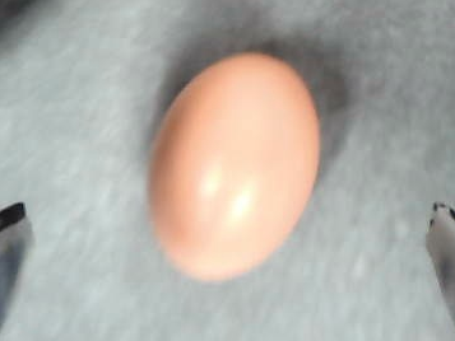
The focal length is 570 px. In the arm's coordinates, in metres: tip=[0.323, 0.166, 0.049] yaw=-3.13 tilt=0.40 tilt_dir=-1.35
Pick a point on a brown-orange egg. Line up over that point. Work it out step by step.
Brown-orange egg: at (235, 164)
Going straight down, the gripper lands at: (233, 213)
Error right in the image ≈ 0.001 m
Error up in the image ≈ 0.012 m
Image right, in the arm's axes = (cos(yaw), sin(yaw)) = (cos(-3.13), sin(-3.13)) = (-1.000, -0.012)
Image up, in the arm's axes = (-sin(yaw), cos(yaw)) = (0.012, -1.000)
Move = error right × image right + error up × image up = 0.001 × (-1.000, -0.012) + 0.012 × (0.012, -1.000) = (-0.001, -0.012) m
Goal = tip + move = (0.323, 0.166) + (-0.001, -0.012) = (0.322, 0.154) m
Distance to move = √((-0.001)² + (-0.012)²) = 0.012 m
Already lined up (within 0.02 m)? 0.012 < 0.02, so yes
